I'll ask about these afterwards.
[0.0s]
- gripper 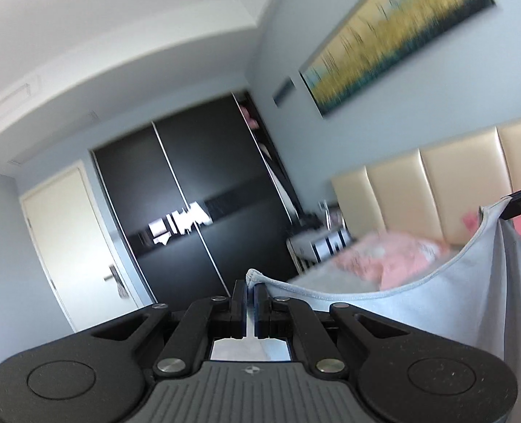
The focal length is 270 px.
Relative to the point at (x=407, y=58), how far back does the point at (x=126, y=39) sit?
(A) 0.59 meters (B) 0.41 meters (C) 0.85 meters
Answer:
(A) 0.59 meters
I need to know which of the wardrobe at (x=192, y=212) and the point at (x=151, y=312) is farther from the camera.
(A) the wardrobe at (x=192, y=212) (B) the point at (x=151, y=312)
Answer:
(A) the wardrobe at (x=192, y=212)
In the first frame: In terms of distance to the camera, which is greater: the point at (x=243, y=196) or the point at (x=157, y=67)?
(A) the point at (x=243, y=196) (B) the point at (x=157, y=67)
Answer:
(A) the point at (x=243, y=196)
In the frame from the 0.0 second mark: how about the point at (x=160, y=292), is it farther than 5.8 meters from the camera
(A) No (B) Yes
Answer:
(A) No
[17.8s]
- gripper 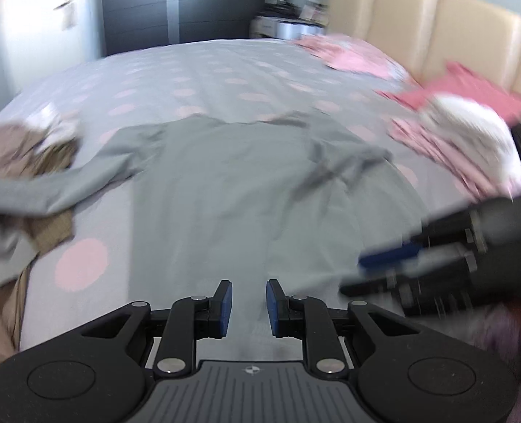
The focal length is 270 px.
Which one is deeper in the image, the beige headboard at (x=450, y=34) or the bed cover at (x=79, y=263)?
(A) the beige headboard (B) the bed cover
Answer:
(A) the beige headboard
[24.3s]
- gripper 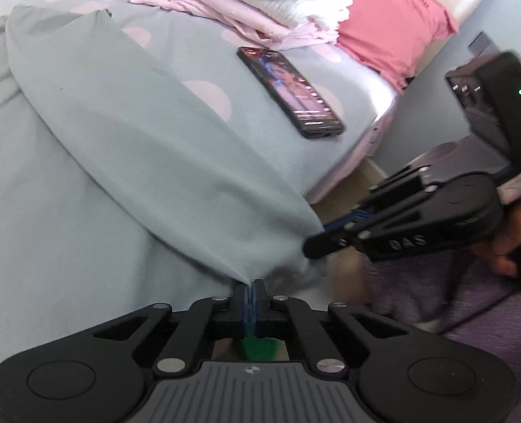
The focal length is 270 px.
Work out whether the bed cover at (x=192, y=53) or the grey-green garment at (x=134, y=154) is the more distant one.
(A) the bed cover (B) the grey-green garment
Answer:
(A) the bed cover
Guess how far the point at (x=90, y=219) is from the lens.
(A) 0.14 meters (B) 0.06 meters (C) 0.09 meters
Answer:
(A) 0.14 meters
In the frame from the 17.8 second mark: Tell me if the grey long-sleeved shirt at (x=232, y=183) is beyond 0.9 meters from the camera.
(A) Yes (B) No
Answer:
(B) No
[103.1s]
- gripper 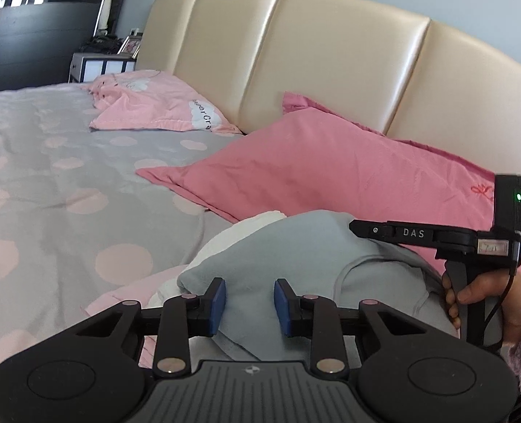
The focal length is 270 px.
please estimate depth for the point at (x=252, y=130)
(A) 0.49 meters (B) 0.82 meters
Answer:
(B) 0.82 meters
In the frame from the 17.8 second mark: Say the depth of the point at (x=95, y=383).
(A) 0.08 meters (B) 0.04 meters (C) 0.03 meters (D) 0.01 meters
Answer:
(B) 0.04 meters
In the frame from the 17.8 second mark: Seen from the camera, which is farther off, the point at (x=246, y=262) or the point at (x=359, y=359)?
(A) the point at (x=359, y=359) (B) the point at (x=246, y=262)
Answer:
(B) the point at (x=246, y=262)
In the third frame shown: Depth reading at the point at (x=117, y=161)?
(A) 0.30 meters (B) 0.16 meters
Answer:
(B) 0.16 meters
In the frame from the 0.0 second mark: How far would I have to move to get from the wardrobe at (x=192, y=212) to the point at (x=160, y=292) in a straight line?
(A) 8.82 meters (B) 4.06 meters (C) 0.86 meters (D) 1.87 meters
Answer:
(C) 0.86 meters
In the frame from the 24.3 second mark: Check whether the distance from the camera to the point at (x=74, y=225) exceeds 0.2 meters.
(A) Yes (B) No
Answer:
(B) No
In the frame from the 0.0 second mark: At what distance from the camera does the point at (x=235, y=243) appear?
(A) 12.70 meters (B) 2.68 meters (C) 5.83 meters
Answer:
(B) 2.68 meters
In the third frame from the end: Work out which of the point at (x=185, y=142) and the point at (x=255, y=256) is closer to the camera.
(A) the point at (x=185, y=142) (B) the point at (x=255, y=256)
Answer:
(B) the point at (x=255, y=256)
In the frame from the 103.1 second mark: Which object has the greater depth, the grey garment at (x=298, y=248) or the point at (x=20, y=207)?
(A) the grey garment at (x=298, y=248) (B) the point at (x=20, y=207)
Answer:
(B) the point at (x=20, y=207)
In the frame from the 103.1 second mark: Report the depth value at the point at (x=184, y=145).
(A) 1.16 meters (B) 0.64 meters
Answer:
(B) 0.64 meters
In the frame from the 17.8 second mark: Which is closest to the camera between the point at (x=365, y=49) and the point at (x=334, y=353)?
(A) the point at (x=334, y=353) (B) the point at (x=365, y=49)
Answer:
(A) the point at (x=334, y=353)
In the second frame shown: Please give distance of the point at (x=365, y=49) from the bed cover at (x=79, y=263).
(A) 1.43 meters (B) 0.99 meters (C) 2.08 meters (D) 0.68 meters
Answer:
(A) 1.43 meters
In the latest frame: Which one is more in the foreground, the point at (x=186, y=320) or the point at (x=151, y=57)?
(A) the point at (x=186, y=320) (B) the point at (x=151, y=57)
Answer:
(A) the point at (x=186, y=320)
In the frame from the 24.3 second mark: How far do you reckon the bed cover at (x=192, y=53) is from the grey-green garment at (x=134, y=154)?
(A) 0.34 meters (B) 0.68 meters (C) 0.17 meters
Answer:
(C) 0.17 meters
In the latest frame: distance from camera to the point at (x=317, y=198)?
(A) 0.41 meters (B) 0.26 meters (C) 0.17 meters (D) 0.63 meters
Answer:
(A) 0.41 meters
